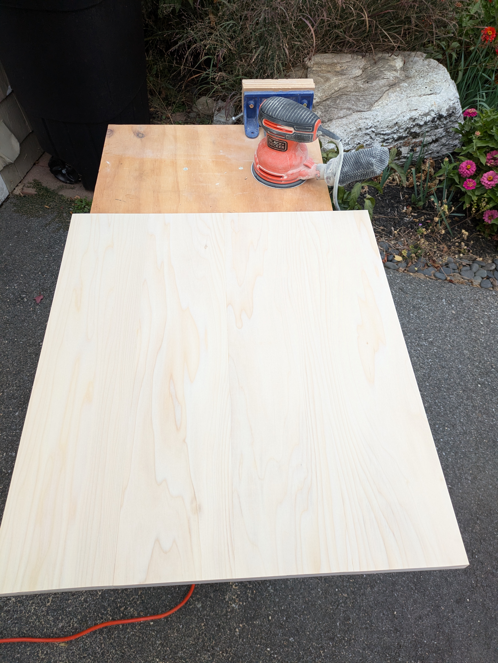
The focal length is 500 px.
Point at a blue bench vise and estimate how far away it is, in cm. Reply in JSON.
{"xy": [260, 97], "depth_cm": 124.1}
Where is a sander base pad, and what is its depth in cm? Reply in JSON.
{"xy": [274, 184], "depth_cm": 121.5}
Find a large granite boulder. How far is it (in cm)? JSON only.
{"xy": [386, 101], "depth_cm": 187.3}
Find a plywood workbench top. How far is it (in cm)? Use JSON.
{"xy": [193, 172], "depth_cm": 124.5}
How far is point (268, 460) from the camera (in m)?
0.829
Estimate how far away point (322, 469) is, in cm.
82.5
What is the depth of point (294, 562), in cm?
75.9
